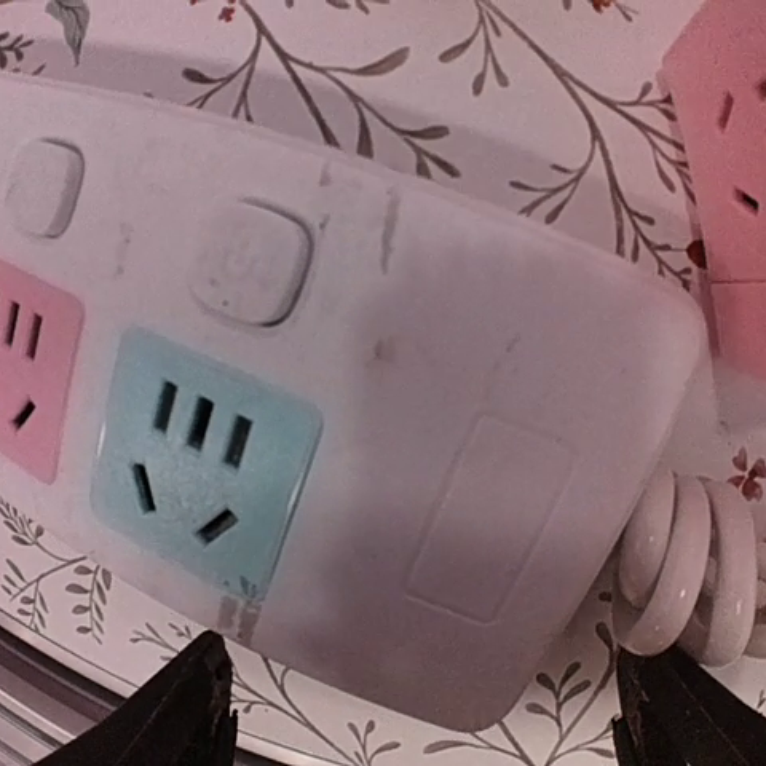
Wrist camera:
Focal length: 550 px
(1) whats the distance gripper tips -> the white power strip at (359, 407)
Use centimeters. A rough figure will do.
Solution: 6 centimeters
